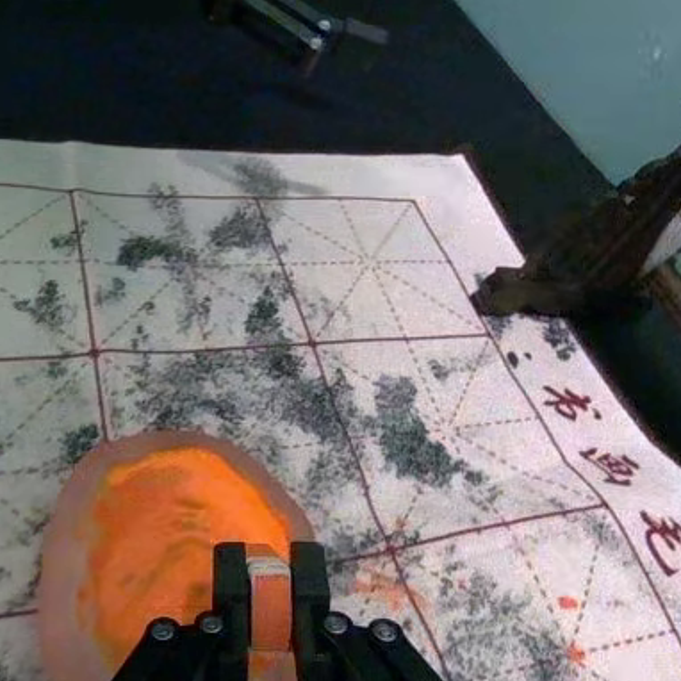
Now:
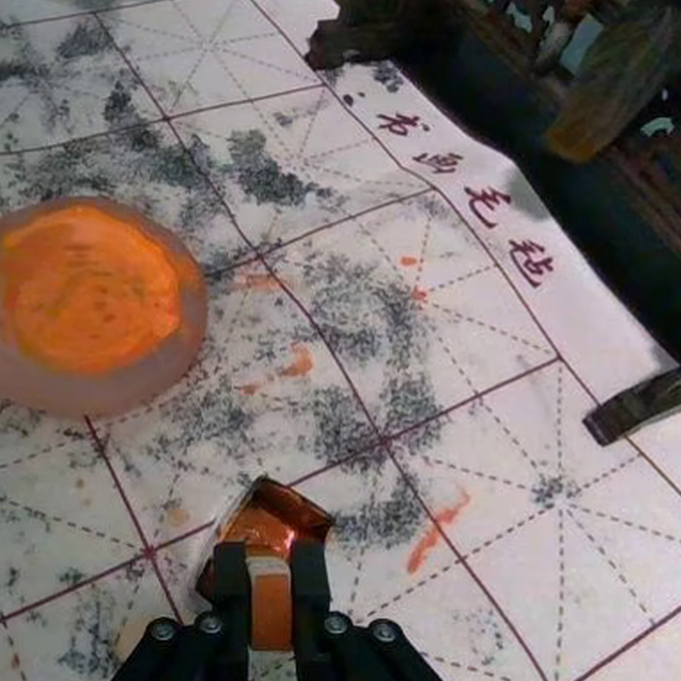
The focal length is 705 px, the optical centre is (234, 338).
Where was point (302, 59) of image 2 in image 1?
[467, 299]
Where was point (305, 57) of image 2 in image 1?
[471, 297]
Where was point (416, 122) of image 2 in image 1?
[586, 404]
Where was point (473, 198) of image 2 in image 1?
[650, 529]
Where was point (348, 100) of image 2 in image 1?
[513, 360]
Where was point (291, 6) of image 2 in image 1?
[463, 233]
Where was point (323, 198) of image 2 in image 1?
[472, 485]
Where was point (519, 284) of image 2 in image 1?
out of view
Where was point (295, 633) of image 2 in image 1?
on the gripper
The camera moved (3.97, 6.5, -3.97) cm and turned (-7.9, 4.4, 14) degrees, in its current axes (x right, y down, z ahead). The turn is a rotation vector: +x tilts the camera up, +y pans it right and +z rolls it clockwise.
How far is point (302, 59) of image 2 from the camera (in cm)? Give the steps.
Match in image 1: (467, 299)
Lens distortion: small
With the camera's turn undone = (467, 299) rotated by (7.9, -4.4, -14) degrees = (385, 154)
Shift in y = 154 - 59 = 95 px
Pixels from centre = 154 - 338 = -184 px
Depth = (focal length * move down - pixels from centre * move ahead) / shift = (705 * 6.5 - (-184) * (-3.97)) / 95 = (4582.5 - 730.48) / 95 = 3852.02 / 95 = 40.5 cm
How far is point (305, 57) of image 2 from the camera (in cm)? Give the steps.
Match in image 1: (471, 297)
Lens distortion: small
With the camera's turn undone = (471, 297) rotated by (7.9, -4.4, -14) degrees = (389, 151)
Shift in y = 151 - 57 = 94 px
Pixels from centre = 151 - 338 = -187 px
Depth = (focal length * move down - pixels from centre * move ahead) / shift = (705 * 6.5 - (-187) * (-3.97)) / 94 = (4582.5 - 742.39) / 94 = 3840.11 / 94 = 40.9 cm
